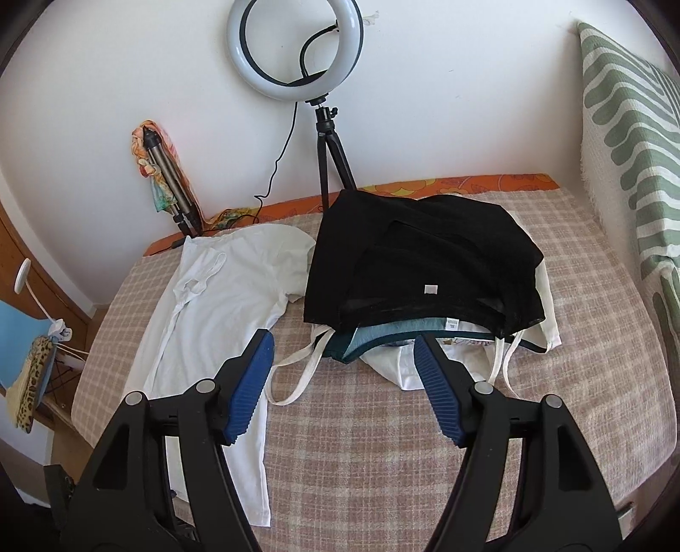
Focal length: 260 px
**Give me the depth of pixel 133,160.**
19.1 in or so.

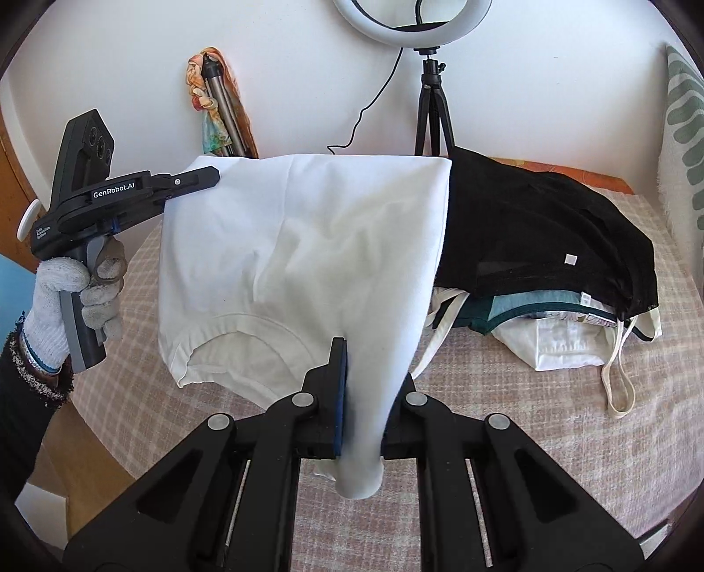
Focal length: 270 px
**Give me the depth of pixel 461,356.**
8.0 in or so.

